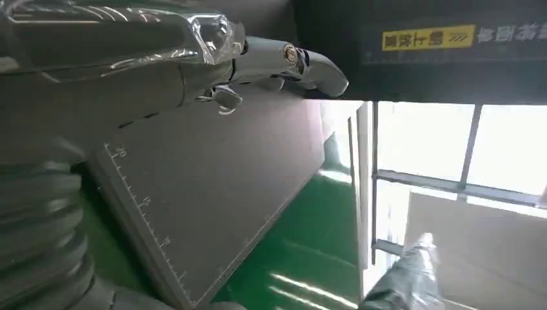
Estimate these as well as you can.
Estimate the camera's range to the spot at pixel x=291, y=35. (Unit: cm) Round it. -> 37 centimetres
